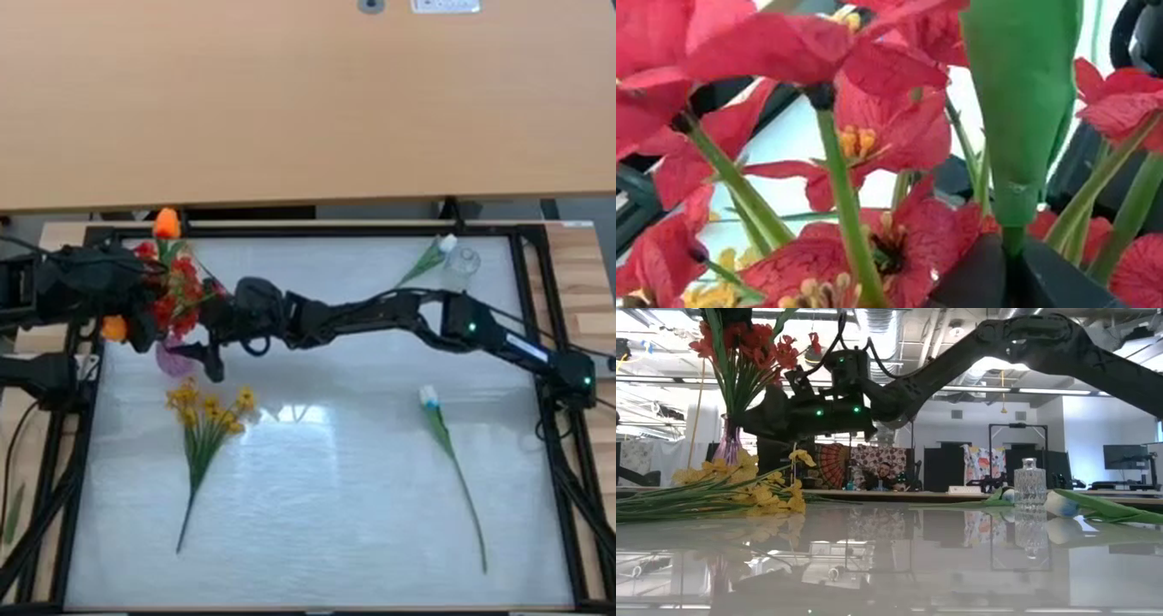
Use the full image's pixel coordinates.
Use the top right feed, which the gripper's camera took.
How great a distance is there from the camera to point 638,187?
1.312 ft

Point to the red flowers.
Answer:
(850, 200)

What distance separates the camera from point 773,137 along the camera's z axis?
0.436 meters

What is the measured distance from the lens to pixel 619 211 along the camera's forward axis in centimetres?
40.4

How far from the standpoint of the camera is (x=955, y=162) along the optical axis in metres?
0.324

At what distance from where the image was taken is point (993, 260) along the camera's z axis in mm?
88

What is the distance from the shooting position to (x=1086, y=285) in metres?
0.075
